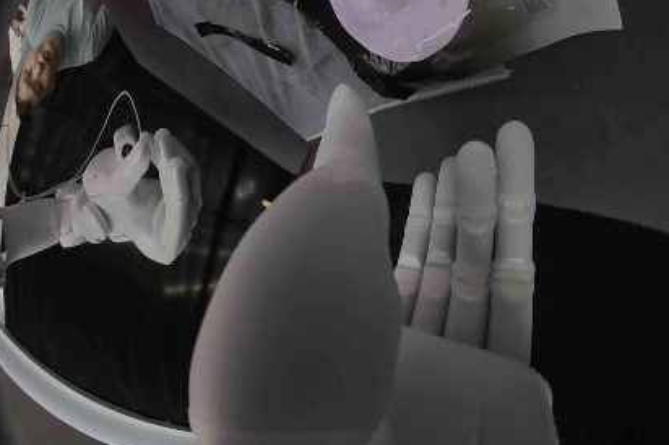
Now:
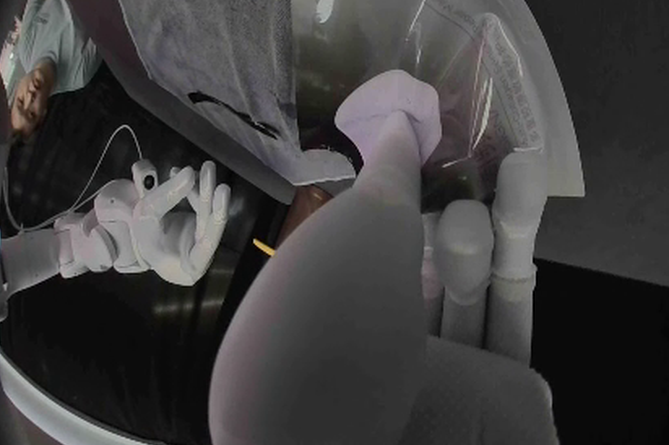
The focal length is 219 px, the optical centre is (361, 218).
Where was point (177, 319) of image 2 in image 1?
[186, 300]
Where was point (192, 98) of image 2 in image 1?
[199, 30]
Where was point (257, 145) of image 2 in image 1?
[268, 86]
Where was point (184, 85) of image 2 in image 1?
[192, 18]
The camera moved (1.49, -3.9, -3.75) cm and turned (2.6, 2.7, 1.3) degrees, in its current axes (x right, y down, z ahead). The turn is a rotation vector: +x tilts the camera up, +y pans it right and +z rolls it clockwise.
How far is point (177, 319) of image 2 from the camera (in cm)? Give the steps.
In image 1: (186, 300)
Lens distortion: too large to triangulate
Depth by eye: about 94.0 cm
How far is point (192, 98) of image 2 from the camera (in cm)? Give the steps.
In image 1: (199, 30)
Lens distortion: too large to triangulate
Depth by eye: about 20.7 cm
